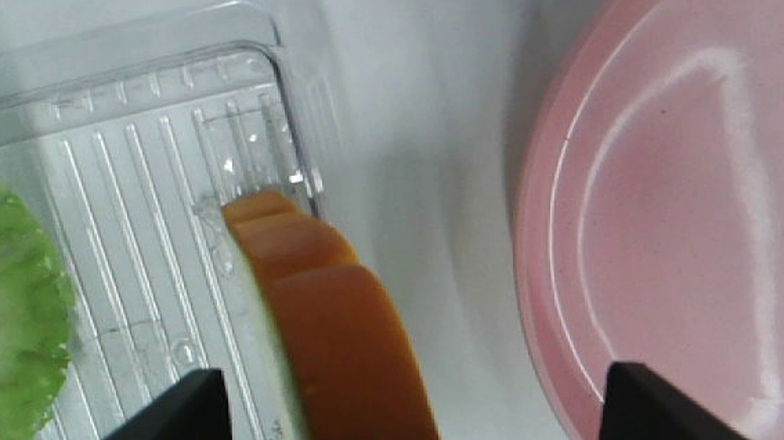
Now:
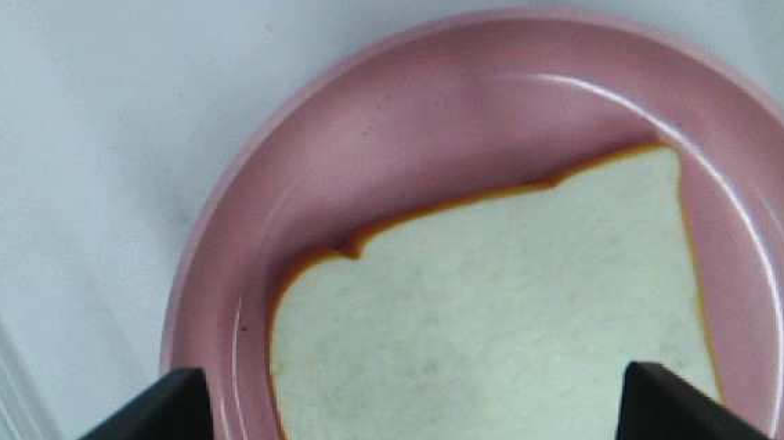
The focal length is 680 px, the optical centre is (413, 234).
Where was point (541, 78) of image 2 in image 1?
out of view
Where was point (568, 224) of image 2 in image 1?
out of view
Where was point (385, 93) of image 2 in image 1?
out of view
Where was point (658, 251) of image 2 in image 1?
out of view
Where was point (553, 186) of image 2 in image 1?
out of view
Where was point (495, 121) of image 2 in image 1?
out of view
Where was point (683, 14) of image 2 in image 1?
out of view
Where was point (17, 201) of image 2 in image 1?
out of view
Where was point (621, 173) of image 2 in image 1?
out of view
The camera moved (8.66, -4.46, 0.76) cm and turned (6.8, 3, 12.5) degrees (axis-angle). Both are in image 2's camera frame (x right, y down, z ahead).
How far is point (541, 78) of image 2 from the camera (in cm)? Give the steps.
In image 1: out of view, so can't triangulate
Depth by eye: about 20.5 cm
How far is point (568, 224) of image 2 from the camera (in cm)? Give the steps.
In image 1: out of view, so can't triangulate
Depth by eye: about 20.0 cm
